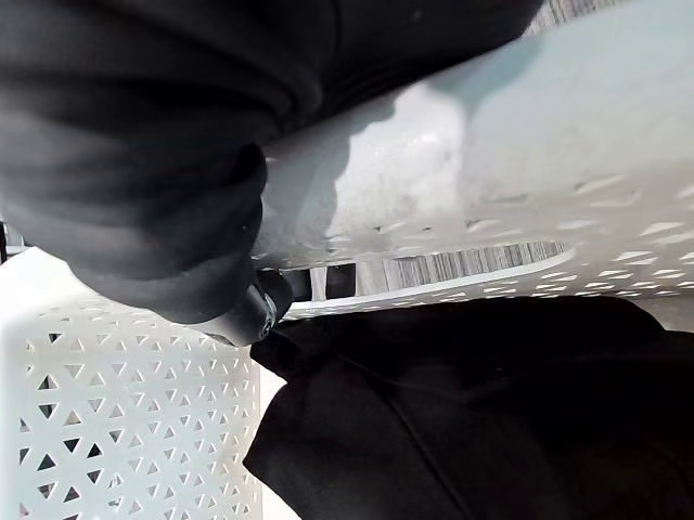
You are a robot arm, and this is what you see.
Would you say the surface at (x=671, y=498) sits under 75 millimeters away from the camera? No.
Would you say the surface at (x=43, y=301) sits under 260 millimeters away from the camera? Yes.
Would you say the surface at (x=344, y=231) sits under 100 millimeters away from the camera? Yes.
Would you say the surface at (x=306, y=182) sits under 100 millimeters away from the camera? Yes.
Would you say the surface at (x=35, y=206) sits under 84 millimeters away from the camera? Yes.
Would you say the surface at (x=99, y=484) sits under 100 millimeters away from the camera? No.
